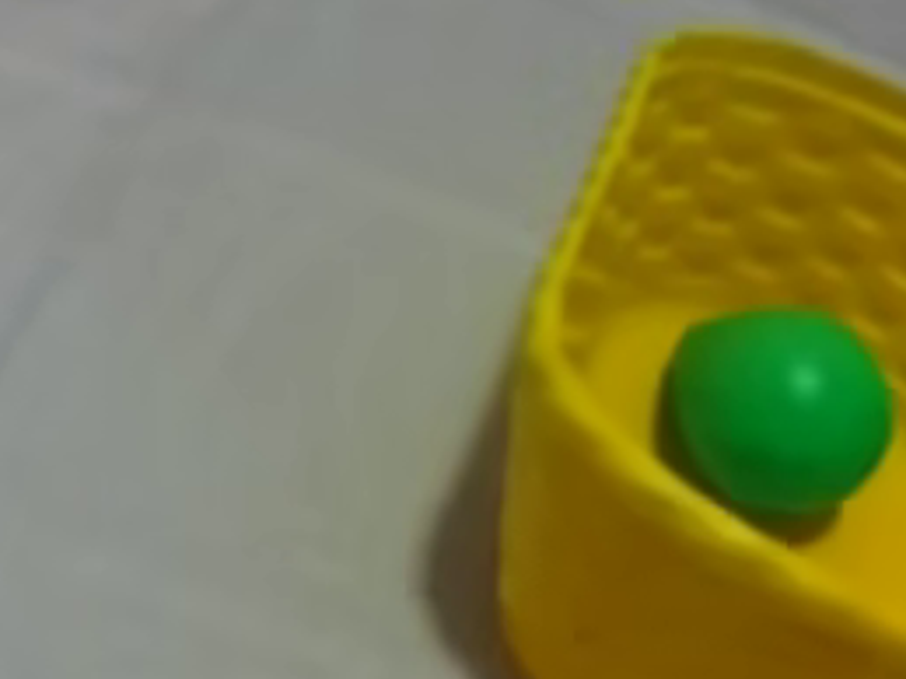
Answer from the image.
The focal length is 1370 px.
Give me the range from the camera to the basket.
~268 mm.

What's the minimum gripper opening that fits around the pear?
~61 mm.

